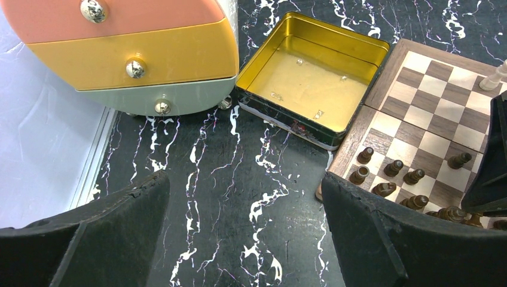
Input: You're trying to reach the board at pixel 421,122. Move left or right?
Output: right
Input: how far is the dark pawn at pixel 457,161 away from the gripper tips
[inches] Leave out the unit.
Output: 11.5
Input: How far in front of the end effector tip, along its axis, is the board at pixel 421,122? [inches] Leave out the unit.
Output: 6.2
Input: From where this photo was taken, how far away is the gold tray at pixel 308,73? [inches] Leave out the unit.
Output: 16.5
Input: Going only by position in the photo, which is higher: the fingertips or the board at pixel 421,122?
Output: the board at pixel 421,122
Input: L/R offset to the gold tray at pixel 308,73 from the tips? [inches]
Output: 3.9 right
